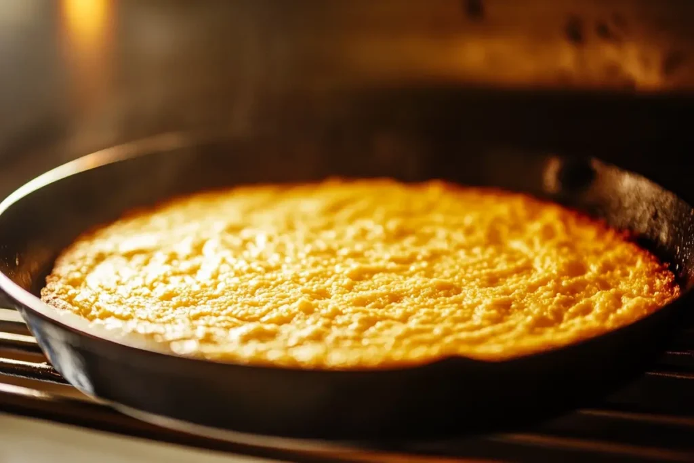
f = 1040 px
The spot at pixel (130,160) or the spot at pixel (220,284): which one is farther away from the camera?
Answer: the spot at pixel (130,160)
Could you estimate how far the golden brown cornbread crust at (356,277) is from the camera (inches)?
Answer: about 15.4in
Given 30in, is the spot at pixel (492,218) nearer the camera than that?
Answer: yep
